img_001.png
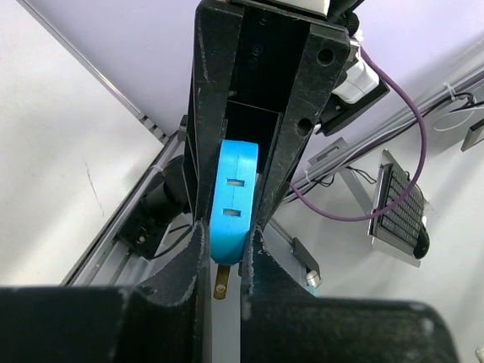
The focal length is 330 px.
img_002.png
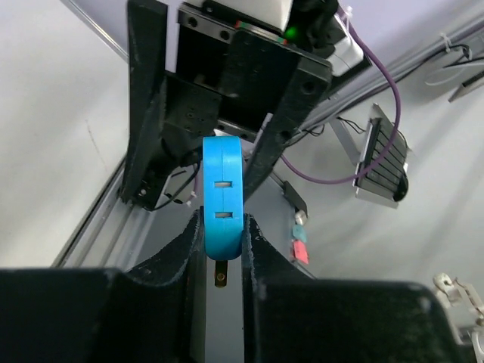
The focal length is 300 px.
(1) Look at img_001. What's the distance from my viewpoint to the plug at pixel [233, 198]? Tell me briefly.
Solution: Close to 13.9 cm.
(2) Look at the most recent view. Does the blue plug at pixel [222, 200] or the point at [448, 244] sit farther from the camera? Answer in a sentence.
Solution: The point at [448, 244] is further away.
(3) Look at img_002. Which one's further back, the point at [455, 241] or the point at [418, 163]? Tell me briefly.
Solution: Probably the point at [455, 241].
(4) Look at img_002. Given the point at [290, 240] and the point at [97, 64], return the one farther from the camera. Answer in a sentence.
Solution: The point at [290, 240] sits farther back.
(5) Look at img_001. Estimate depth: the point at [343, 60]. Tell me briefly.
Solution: Somewhere near 15.0 cm.
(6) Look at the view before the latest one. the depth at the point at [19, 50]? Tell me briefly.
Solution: Close to 56.8 cm.
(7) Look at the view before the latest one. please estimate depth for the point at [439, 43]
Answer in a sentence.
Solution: I'd say 67.5 cm.
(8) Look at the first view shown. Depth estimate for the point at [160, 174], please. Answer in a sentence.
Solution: It's roughly 66.9 cm from the lens.
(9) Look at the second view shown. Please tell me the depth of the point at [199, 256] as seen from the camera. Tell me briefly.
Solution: 8.9 cm.
